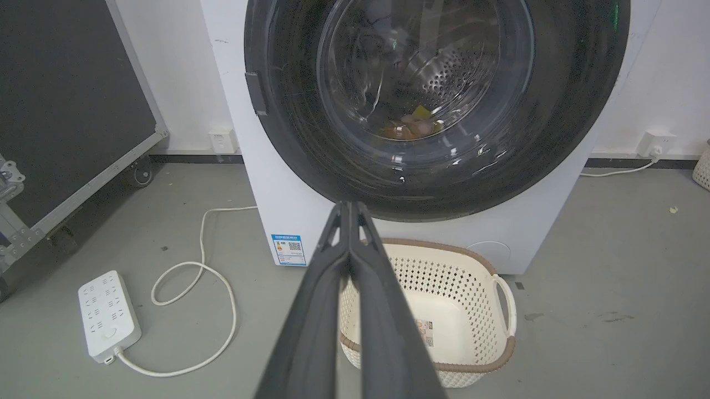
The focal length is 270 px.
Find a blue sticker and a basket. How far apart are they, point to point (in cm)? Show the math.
Blue sticker: pixel (287, 243), depth ≈ 64.2 cm
Basket: pixel (447, 277), depth ≈ 60.7 cm
Difference in the image plane ≈ 37.3 cm
Depth difference = 64.2 - 60.7 = 3.5 cm
Distance = √(difference in the image plane² + depth difference²) = √(37.3² + 3.5²) = 37.5 cm
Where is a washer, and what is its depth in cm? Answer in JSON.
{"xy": [430, 101], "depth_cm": 45.6}
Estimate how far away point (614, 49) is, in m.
0.313
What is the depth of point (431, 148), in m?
0.494
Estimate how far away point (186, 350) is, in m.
0.569
